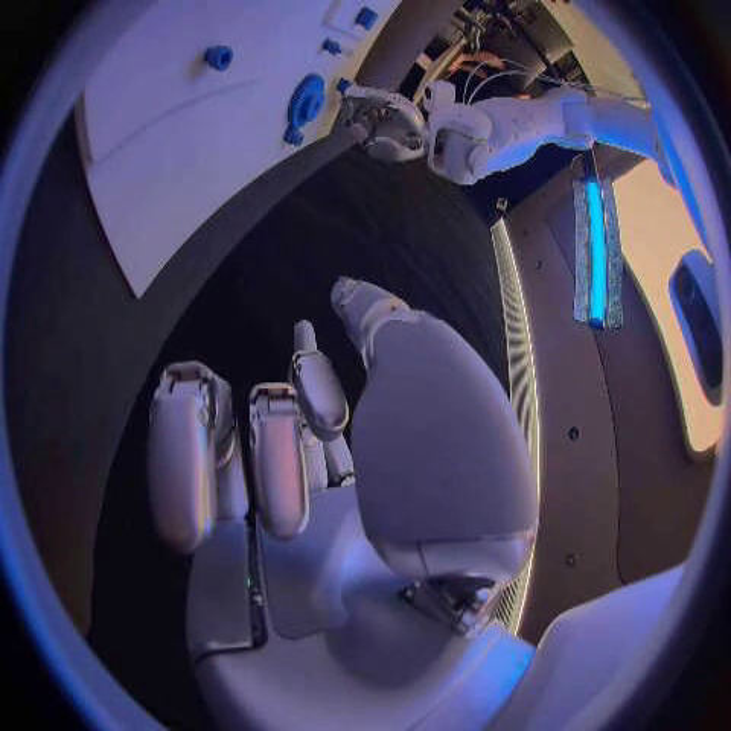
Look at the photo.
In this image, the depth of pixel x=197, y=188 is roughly 4.8 in.
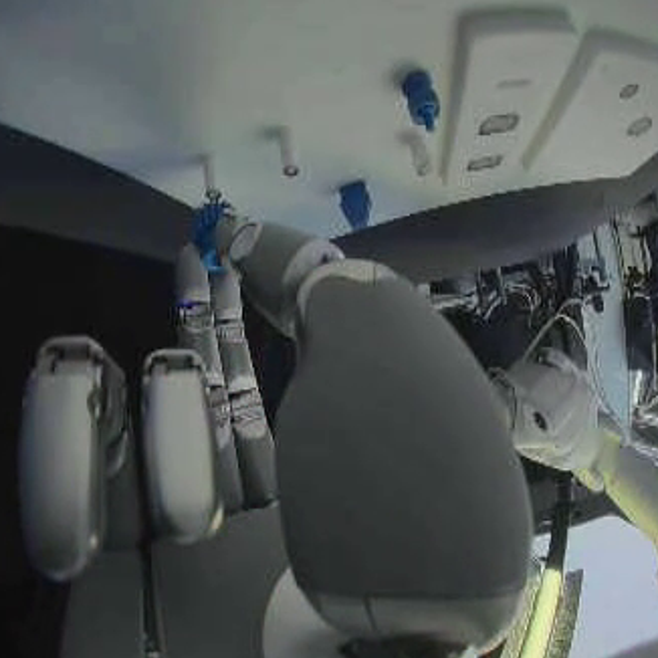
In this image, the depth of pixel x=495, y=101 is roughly 4.2 in.
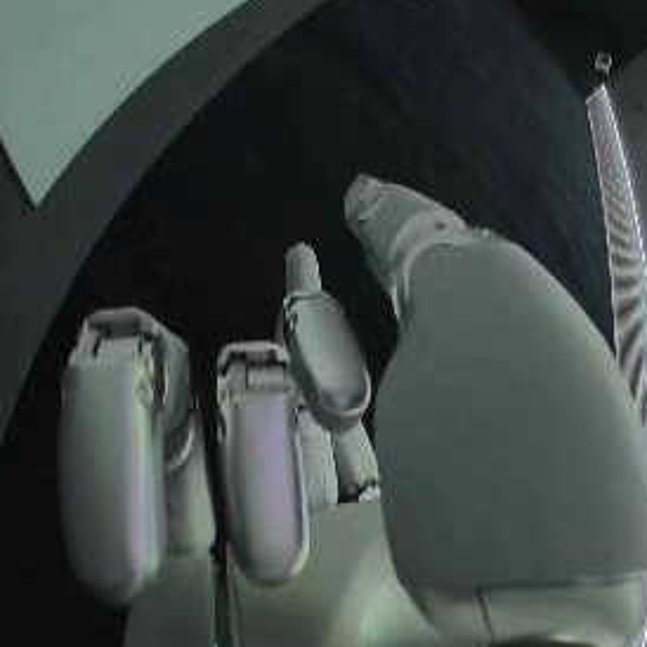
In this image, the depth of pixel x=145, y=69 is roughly 7.2 in.
